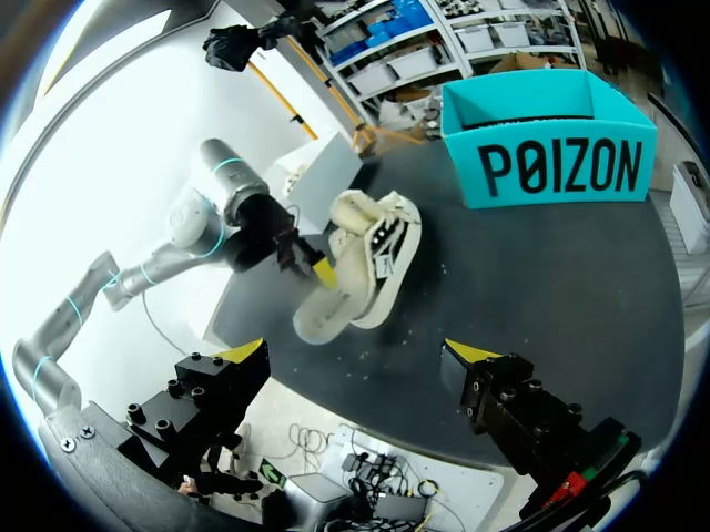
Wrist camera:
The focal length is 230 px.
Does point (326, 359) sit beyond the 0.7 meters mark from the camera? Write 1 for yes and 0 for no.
0
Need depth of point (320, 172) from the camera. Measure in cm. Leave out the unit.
58.2
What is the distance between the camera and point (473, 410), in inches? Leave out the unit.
2.8
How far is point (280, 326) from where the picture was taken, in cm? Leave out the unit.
49.9
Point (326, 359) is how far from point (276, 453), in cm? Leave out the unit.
132.1
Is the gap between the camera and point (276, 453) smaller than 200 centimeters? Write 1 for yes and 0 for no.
1
